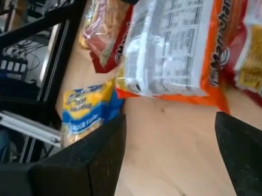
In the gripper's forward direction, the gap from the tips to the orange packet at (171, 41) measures 0.06 metres.
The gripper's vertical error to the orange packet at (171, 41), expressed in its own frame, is 0.04 metres up.
